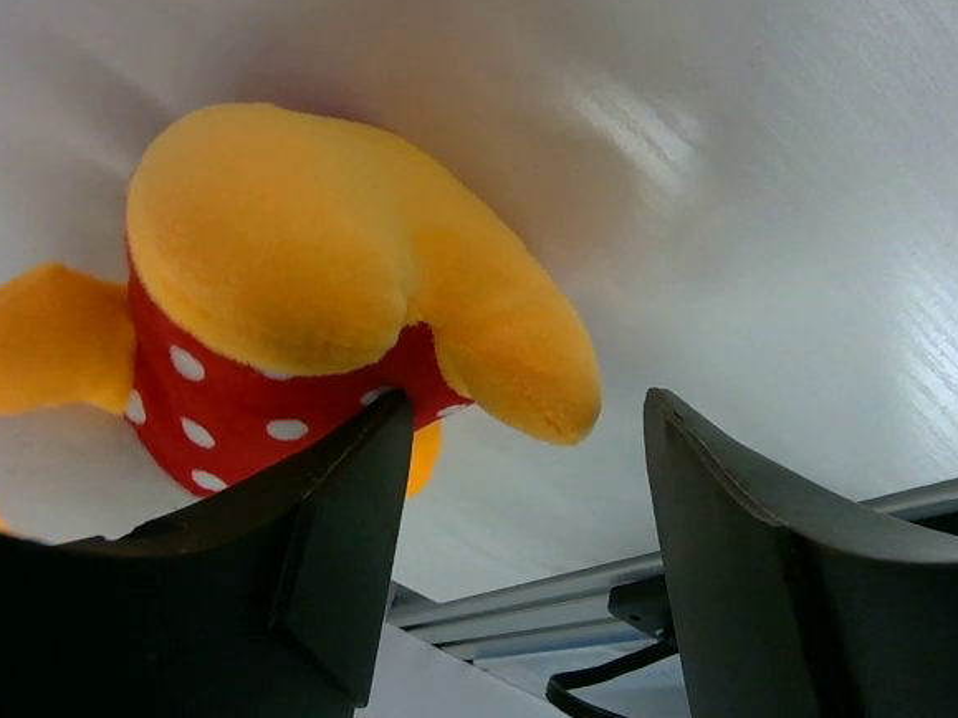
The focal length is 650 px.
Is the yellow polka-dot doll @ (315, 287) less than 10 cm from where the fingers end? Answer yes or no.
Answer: yes
